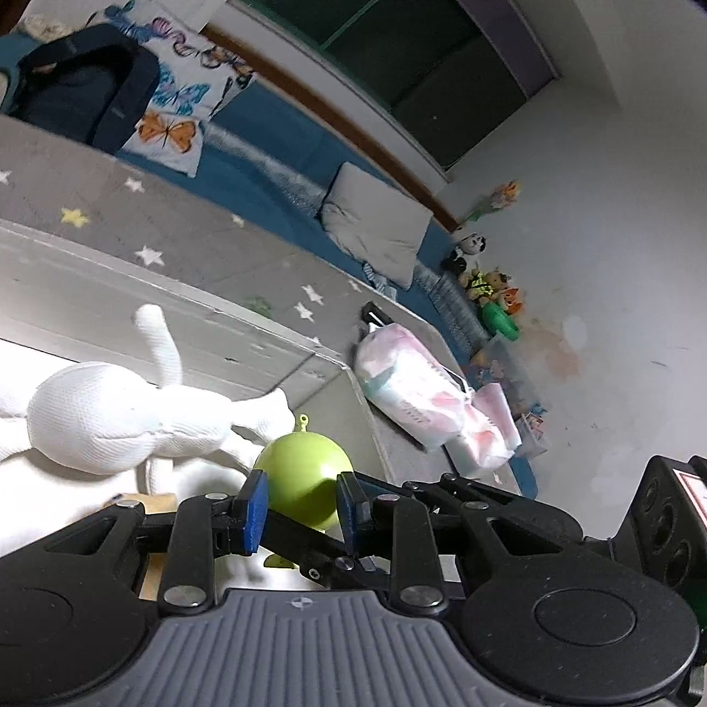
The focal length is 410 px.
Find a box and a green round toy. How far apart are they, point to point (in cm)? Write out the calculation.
Box: at (82, 283), depth: about 16.5 cm
Green round toy: at (303, 473), depth: about 16.6 cm
Difference across the image: about 13.3 cm
Depth difference = 16.6 - 16.5 = 0.1 cm
Distance = sqrt(difference across the image^2 + depth difference^2) = sqrt(13.3^2 + 0.1^2) = 13.3 cm
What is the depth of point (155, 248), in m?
0.315
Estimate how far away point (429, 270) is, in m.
2.285
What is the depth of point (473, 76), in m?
2.018
